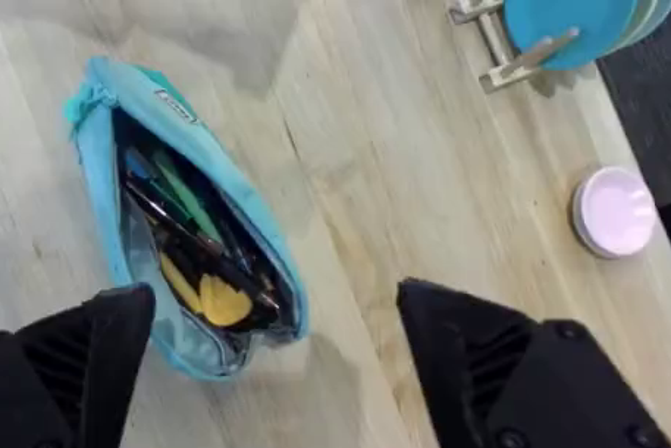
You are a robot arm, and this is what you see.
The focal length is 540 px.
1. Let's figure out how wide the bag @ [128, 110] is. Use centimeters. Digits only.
9.8
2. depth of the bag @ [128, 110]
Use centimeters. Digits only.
31.4
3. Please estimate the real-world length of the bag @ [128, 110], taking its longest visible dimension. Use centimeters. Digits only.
20.7
